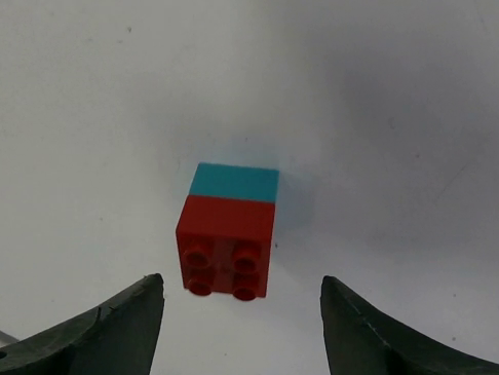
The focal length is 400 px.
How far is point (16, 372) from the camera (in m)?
0.062
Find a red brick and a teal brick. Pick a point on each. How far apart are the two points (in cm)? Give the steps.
Red brick: at (227, 246), depth ≈ 13.6 cm
Teal brick: at (234, 181), depth ≈ 15.0 cm
Gap in the image plane ≈ 2.4 cm
Depth gap = 15.0 - 13.6 = 1.4 cm
Straight-line distance = √(gap in the image plane² + depth gap²) = √(2.4² + 1.4²) = 2.8 cm
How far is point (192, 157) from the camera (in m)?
0.154
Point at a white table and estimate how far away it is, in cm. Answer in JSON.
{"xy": [431, 113], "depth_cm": 13.0}
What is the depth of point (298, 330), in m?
0.234
